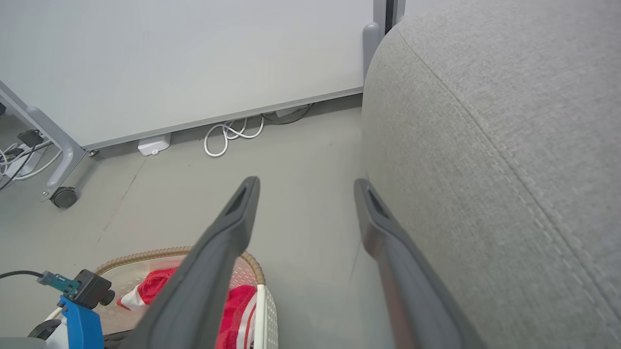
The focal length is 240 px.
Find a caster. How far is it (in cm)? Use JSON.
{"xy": [63, 199], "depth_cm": 66.8}
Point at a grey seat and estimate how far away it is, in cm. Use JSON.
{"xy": [492, 100], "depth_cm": 15.5}
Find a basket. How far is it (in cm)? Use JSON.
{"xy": [126, 270], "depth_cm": 35.0}
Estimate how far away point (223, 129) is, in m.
0.78
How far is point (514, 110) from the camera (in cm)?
14.2
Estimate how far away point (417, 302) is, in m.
0.06
